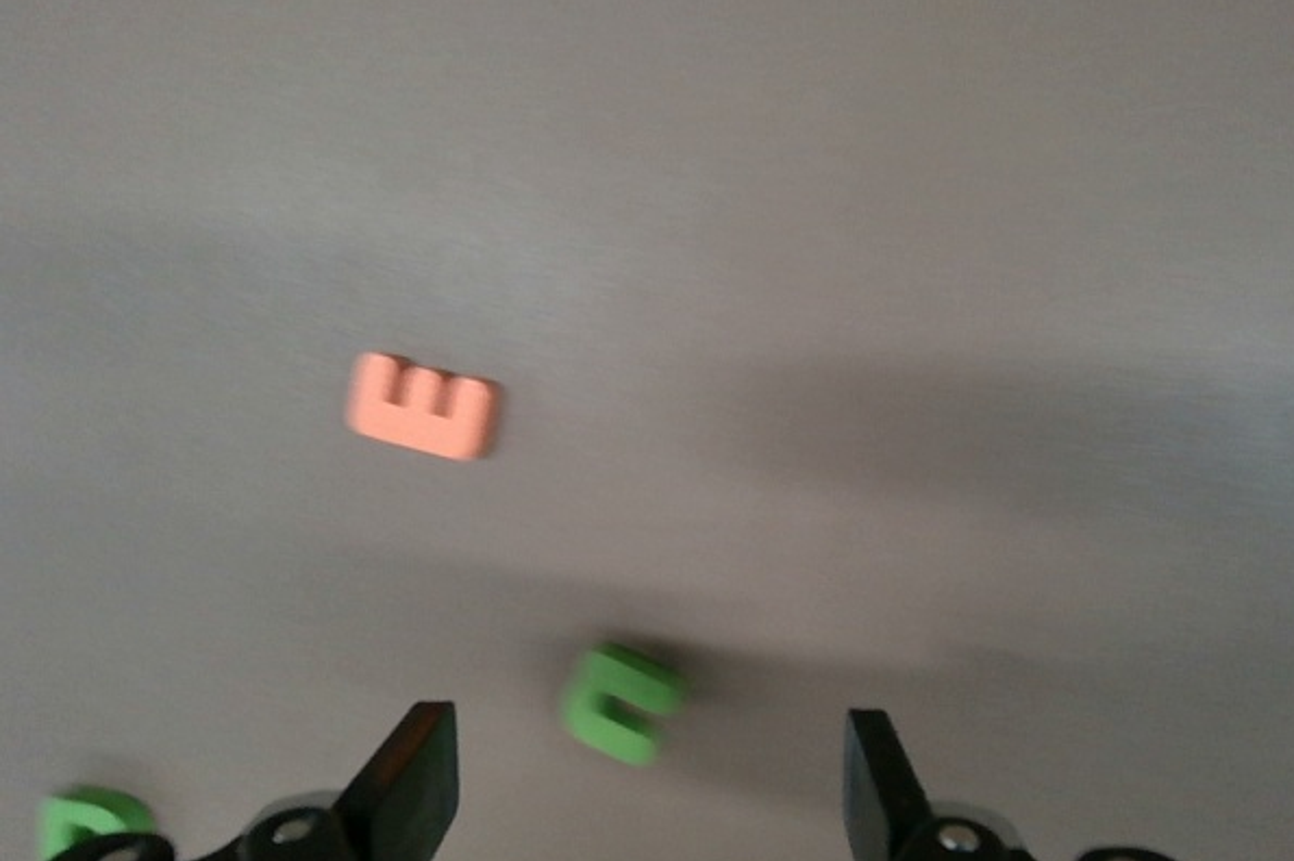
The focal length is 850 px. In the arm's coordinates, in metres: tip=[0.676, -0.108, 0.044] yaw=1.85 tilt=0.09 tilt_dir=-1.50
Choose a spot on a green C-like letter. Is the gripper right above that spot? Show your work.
Green C-like letter: pixel (618, 701)
Spot straight below the gripper: (673, 690)
Error right in the image ≈ -0.015 m
Error up in the image ≈ -0.005 m
Image right, in the arm's axes = (cos(yaw), sin(yaw)) = (cos(1.85), sin(1.85)) = (-0.276, 0.961)
Image up, in the arm's axes = (-sin(yaw), cos(yaw)) = (-0.961, -0.276)
Move = error right × image right + error up × image up = -0.015 × (-0.276, 0.961) + (-0.005) × (-0.961, -0.276) = (0.009, -0.013) m
Target = tip + move = (0.676, -0.108) + (0.009, -0.013) = (0.685, -0.121) m
Length of the move = √(0.009² + (-0.013)²) = 0.016 m
Lined up (within 0.02 m)? 0.016 < 0.02, so yes
